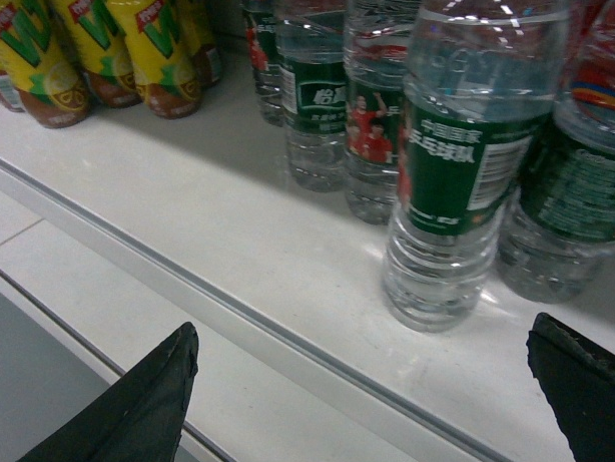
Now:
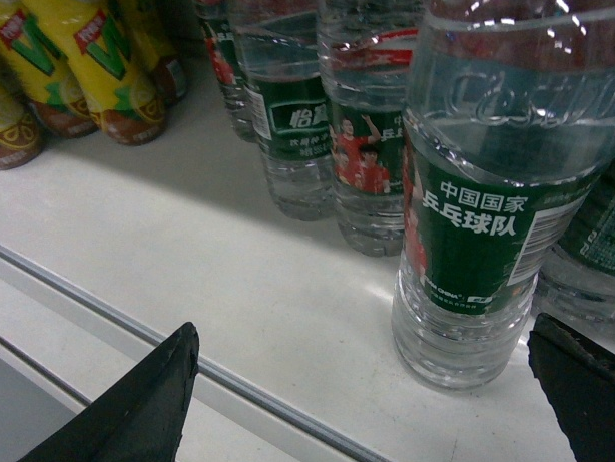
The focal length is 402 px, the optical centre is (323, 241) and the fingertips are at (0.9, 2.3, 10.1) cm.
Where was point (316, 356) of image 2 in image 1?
[315, 295]
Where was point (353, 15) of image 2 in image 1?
[373, 16]
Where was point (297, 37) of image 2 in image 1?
[329, 27]
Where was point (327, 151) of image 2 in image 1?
[342, 128]
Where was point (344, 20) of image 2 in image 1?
[365, 19]
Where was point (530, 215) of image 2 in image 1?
[483, 146]
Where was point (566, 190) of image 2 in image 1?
[510, 130]
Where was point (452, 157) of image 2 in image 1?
[431, 100]
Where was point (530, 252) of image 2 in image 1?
[486, 180]
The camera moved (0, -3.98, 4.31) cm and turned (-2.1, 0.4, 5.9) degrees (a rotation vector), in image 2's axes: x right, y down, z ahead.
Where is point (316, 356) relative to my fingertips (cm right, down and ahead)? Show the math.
Same point in image 1: (315, 295)
Lens distortion: small
With the camera's turn undone = (315, 295) rotated by (2.1, -0.4, -5.9) degrees = (317, 281)
Disparity in y = 281 - 356 = -75 px
Pixels from centre = 281 - 241 = 40 px
Depth = (focal length × move down - pixels from centre × move ahead) / disparity = (402 × (-3.98) - 40 × 4.31) / (-75) = (-1599.96 - 172.4) / (-75) = -1772.36 / (-75) = 23.6 cm
Right of the camera = (x - centre x) × depth / focal length = (316 - 323) × 23.6 / 402 = -0.4 cm
Down from the camera = (y - centre y) × depth / focal length = (356 - 241) × 23.6 / 402 = 6.8 cm
Offset = (right, down, depth) - fingertips = (-0.4, 6.8, 23.6) - (0.9, 2.3, 10.1) = (-1.3, 4.5, 13.5) cm
Between the fingers? no
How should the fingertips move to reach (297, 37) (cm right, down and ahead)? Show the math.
Same point in image 1: (329, 27)
Lens distortion: small
With the camera's turn undone = (329, 27) rotated by (2.1, -0.4, -5.9) degrees = (303, 8)
Disparity in y = 8 - 37 = -29 px
Pixels from centre = 8 - 241 = -233 px
Depth = (focal length × move down - pixels from centre × move ahead) / disparity = (402 × (-3.98) - (-233) × 4.31) / (-29) = (-1599.96 - (-1004.23)) / (-29) = -595.73 / (-29) = 20.5 cm
Right of the camera = (x - centre x) × depth / focal length = (297 - 323) × 20.5 / 402 = -1.3 cm
Down from the camera = (y - centre y) × depth / focal length = (37 - 241) × 20.5 / 402 = -10.4 cm
Offset = (right, down, depth) - fingertips = (-1.3, -10.4, 20.5) - (0.9, 2.3, 10.1) = (-2.2, -12.7, 10.4) cm
Between the fingers? no
